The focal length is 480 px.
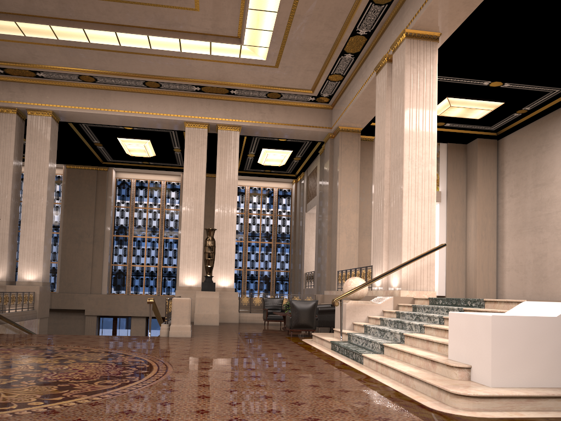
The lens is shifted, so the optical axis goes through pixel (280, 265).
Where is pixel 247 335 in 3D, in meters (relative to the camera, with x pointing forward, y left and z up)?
(10.88, 0.73, -1.56)

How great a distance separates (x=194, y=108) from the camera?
15375 millimetres

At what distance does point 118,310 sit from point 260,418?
18646 millimetres

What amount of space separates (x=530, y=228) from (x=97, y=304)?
665 inches

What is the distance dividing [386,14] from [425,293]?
6281 mm

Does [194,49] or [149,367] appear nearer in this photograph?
[149,367]

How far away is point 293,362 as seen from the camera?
6794 millimetres

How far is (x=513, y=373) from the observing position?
4494 millimetres

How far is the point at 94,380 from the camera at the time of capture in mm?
5051

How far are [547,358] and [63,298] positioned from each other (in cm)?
2000

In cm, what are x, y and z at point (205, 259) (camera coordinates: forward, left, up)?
(1400, 219, 18)

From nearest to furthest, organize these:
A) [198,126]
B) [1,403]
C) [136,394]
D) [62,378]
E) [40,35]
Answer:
[1,403], [136,394], [62,378], [40,35], [198,126]

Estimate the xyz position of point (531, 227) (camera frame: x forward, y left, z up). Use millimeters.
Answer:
(14469, -7514, 1144)

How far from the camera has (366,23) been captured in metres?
11.1

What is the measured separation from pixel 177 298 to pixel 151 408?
6.22m

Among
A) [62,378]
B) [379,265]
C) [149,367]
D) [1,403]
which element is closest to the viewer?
[1,403]

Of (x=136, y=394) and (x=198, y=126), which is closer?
(x=136, y=394)

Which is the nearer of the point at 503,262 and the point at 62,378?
the point at 62,378

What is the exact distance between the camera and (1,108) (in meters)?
14.7

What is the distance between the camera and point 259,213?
2311 centimetres

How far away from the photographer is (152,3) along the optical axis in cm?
1094

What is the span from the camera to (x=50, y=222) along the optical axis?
15.1 m

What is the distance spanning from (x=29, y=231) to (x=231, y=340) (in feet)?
28.4
